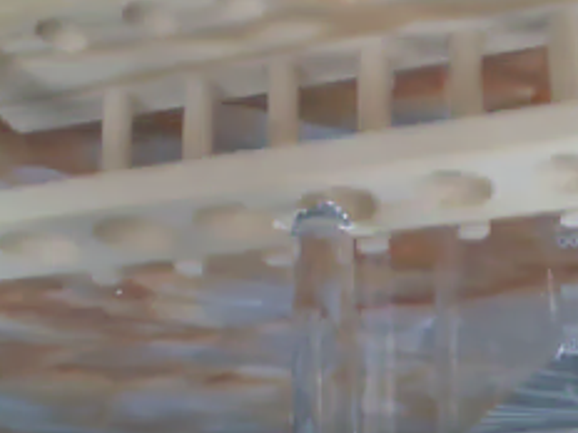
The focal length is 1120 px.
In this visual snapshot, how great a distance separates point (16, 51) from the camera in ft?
1.154

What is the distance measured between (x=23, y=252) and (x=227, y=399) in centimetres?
42.1

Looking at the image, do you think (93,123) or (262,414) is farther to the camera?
(262,414)

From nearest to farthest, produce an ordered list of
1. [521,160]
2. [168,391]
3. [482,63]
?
[521,160]
[482,63]
[168,391]

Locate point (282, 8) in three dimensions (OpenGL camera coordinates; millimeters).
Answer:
(-2, 60, -328)

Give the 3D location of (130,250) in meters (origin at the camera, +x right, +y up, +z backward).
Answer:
(-0.043, -0.009, -0.311)

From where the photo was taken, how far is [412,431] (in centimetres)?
77.9

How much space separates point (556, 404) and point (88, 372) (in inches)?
15.44

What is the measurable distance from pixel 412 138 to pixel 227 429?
1.803ft

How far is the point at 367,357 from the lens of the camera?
0.636m

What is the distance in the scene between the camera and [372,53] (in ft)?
1.121

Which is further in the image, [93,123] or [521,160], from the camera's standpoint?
[93,123]

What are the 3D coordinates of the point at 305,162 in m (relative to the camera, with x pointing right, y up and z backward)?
(0.004, 0.013, -0.273)

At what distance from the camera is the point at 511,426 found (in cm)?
34.3

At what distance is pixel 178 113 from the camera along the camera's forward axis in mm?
408

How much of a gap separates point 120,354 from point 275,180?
15.43 inches

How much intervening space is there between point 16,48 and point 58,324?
0.280 metres

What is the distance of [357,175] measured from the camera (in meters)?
0.268

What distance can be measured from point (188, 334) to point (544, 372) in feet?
0.981

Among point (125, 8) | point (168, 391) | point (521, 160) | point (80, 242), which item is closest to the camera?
point (521, 160)

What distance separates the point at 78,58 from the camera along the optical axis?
0.355 meters

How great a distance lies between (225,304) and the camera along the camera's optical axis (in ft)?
1.881
